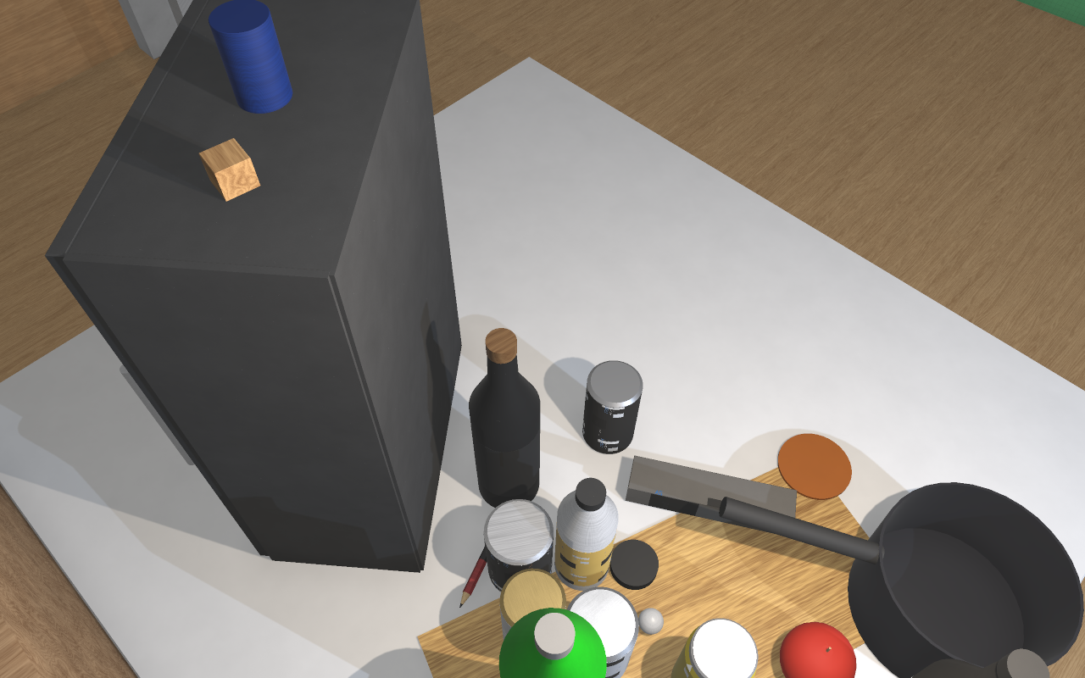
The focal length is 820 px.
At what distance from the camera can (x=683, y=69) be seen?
2.56 metres

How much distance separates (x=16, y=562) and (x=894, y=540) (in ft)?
3.09

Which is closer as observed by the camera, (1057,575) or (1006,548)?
(1057,575)

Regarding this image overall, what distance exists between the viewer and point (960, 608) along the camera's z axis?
36.58 inches

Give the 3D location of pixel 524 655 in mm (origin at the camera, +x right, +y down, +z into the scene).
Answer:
(-14, 245, 637)

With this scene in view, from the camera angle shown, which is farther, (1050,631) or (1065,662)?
(1065,662)

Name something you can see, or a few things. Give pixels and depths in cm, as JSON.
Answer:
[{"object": "cylinder", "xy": [251, 55], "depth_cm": 58.2}, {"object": "coaster", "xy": [815, 466], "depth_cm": 103.2}]

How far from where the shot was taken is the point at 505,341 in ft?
2.56

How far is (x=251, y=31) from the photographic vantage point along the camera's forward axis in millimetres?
569

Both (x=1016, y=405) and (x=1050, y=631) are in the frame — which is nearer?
(x=1050, y=631)

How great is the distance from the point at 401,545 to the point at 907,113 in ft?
7.12

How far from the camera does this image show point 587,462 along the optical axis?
1041mm

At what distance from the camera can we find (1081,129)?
7.893 ft

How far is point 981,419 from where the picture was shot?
1083mm

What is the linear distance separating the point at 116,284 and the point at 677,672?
63.3 cm

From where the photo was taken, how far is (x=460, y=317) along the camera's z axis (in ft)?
3.85

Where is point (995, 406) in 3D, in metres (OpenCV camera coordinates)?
(0.602, 0.090, 1.094)

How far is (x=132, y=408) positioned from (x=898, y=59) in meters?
2.45
